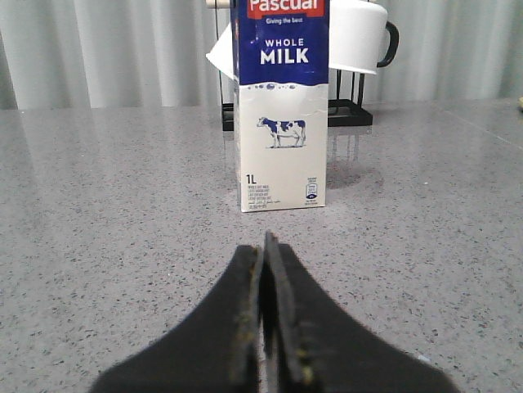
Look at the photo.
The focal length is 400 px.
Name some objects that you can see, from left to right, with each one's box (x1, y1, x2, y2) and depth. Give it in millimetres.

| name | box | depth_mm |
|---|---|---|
| white mug | [206, 24, 234, 80] | 542 |
| black metal rack | [221, 70, 373, 131] | 670 |
| milk carton | [231, 0, 329, 212] | 297 |
| white mug | [329, 0, 399, 75] | 526 |

